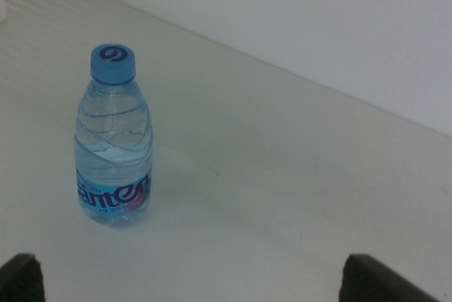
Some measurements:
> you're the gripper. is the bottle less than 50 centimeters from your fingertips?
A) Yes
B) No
A)
